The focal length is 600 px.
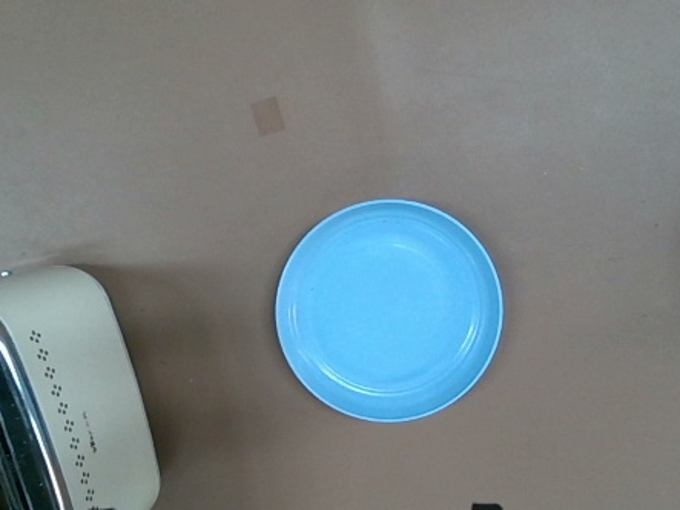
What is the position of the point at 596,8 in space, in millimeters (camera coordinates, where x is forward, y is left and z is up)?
(521, -219, 210)

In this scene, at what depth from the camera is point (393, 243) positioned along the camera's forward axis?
531mm

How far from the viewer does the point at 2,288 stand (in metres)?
0.412

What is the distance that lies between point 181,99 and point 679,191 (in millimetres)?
449

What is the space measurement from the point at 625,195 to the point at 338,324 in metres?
0.281

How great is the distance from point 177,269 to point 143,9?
22.6cm

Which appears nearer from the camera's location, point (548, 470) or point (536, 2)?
point (536, 2)

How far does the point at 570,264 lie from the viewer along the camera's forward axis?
0.540 m

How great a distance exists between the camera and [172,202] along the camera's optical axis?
0.538 m

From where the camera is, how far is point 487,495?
0.560 m

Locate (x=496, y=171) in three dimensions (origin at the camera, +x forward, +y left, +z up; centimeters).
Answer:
(53.3, -13.9, 7.4)

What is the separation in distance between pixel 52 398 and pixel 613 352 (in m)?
0.473

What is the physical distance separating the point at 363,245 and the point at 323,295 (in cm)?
5.8

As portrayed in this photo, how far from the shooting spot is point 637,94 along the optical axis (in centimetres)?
52.7

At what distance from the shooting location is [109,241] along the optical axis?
54.1cm

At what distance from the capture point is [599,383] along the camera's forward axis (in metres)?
0.549

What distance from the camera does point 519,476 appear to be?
0.558 m

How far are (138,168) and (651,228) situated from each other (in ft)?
1.519

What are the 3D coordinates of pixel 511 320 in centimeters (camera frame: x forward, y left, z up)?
(54.4, -15.8, -6.0)
